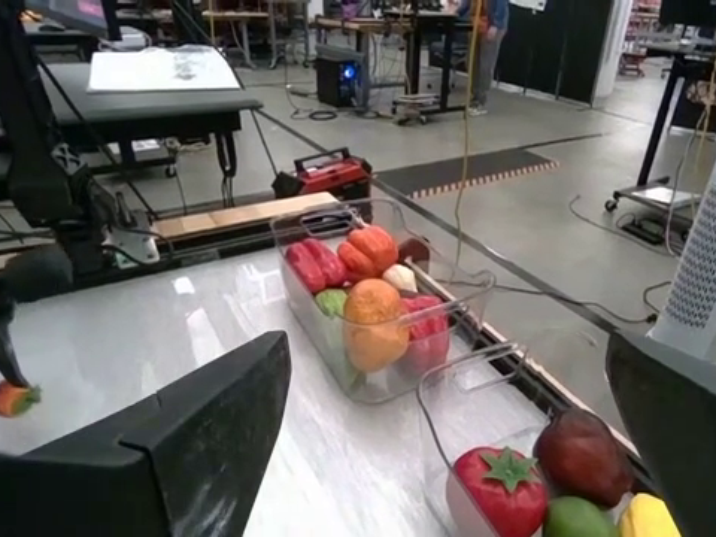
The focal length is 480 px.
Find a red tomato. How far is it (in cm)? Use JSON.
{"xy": [495, 472], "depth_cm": 34.0}
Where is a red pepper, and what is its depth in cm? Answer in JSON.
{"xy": [330, 263], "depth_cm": 57.7}
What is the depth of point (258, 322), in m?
0.593
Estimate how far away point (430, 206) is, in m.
3.230
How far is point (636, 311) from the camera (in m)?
2.244
